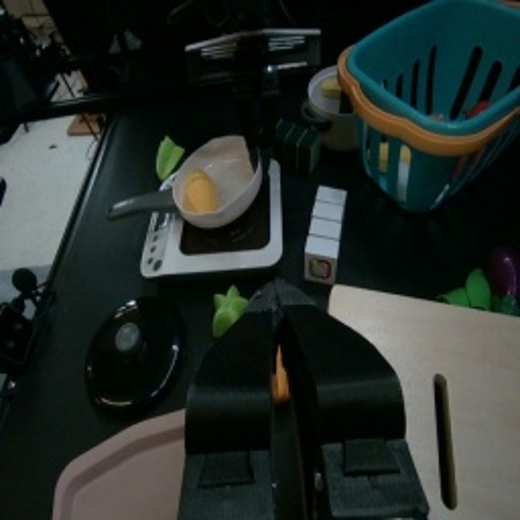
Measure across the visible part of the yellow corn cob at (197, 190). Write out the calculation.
Physical size ~ 3.7 cm
Edge pixels: (185, 190), (216, 190)
Size in the image = 216 - 185 = 31 px
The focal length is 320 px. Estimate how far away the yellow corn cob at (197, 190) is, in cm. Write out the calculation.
Depth = focal length * physical size / size in the image = 320 * 3.7 / 31 = 38.2 cm
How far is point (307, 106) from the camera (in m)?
0.480
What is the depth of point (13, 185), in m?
1.595
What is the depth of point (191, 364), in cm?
33.5
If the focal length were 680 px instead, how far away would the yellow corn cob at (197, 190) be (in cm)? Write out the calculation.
Depth = focal length * physical size / size in the image = 680 * 3.7 / 31 = 81.2 cm
